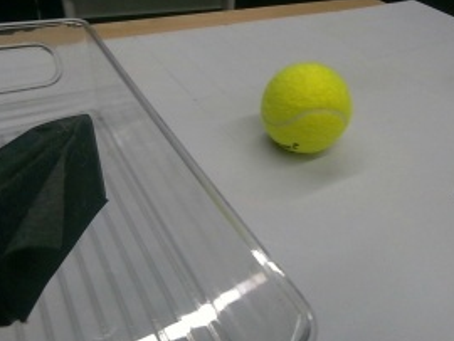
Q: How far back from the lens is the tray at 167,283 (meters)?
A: Around 0.184 m.
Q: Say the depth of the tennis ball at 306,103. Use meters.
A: Somewhere near 0.244 m.
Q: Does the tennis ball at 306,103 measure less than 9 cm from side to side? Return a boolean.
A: true
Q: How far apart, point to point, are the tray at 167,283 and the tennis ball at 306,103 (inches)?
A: It's about 5.5 in.
